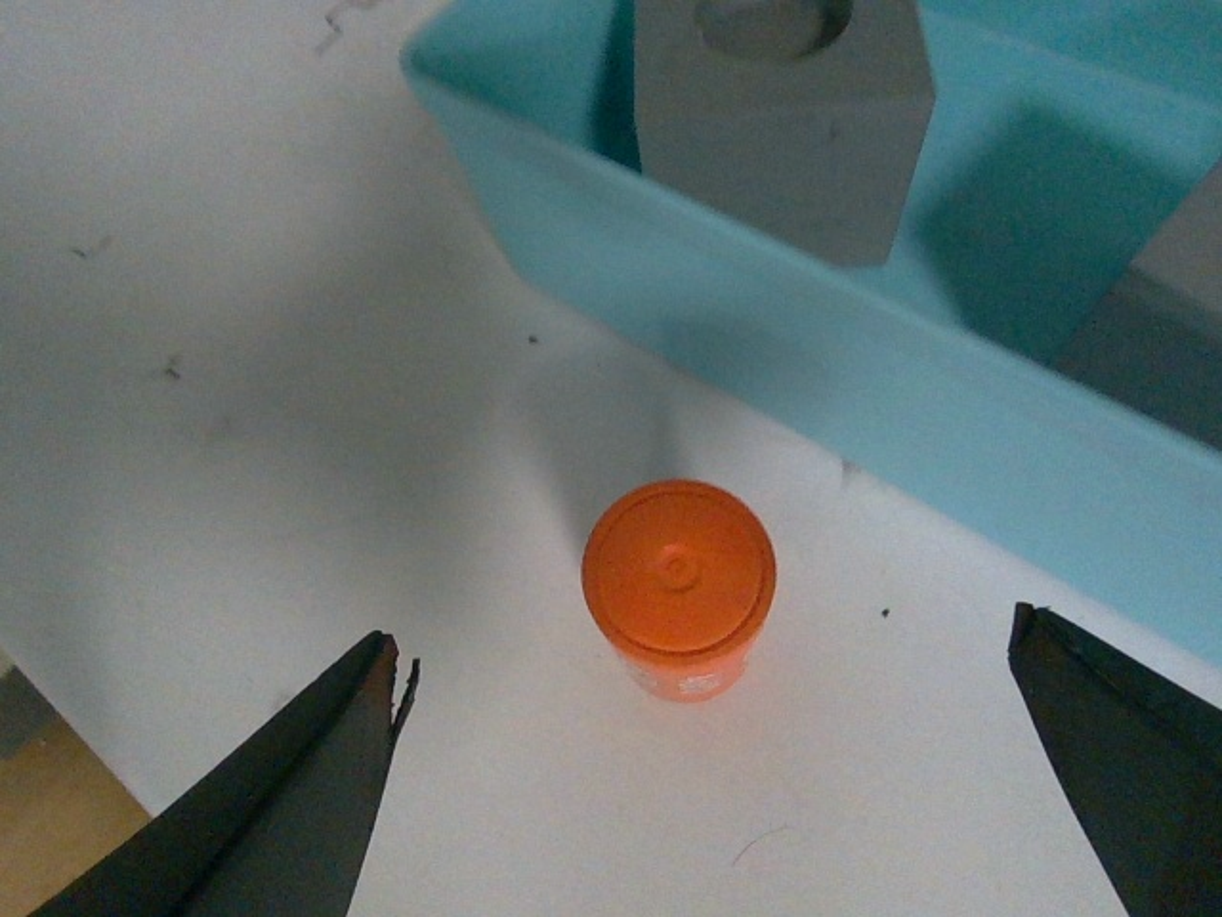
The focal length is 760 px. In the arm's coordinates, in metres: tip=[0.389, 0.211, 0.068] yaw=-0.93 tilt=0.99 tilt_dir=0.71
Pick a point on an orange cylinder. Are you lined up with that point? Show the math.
Orange cylinder: pixel (676, 564)
Spot straight below the gripper: (680, 758)
Offset right in the picture ≈ 0.001 m
Offset up in the picture ≈ 0.034 m
Picture right, in the arm's axes = (cos(yaw), sin(yaw)) = (cos(-0.93), sin(-0.93)) = (0.598, -0.802)
Picture up, in the arm's axes = (-sin(yaw), cos(yaw)) = (0.802, 0.598)
Move = offset right · picture right + offset up · picture up = 0.001 · (0.598, -0.802) + 0.034 · (0.802, 0.598) = (0.028, 0.020) m
New position = tip + move = (0.389, 0.211) + (0.028, 0.020) = (0.417, 0.231) m
Distance to move = √(0.028² + 0.020²) = 0.034 m
Lined up (within 0.02 m)? 0.034 ≥ 0.02, so no
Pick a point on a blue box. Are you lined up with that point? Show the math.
Blue box: pixel (1075, 125)
Spot straight below the gripper: (680, 758)
Offset right in the picture ≈ 0.171 m
Offset up in the picture ≈ 0.246 m
Picture right, in the arm's axes = (cos(yaw), sin(yaw)) = (cos(-0.93), sin(-0.93)) = (0.598, -0.802)
Picture up, in the arm's axes = (-sin(yaw), cos(yaw)) = (0.802, 0.598)
Move = offset right · picture right + offset up · picture up = 0.171 · (0.598, -0.802) + 0.246 · (0.802, 0.598) = (0.300, 0.010) m
New position = tip + move = (0.389, 0.211) + (0.300, 0.010) = (0.689, 0.221) m
Distance to move = √(0.300² + 0.010²) = 0.300 m
Lined up (within 0.02 m)? 0.300 ≥ 0.02, so no
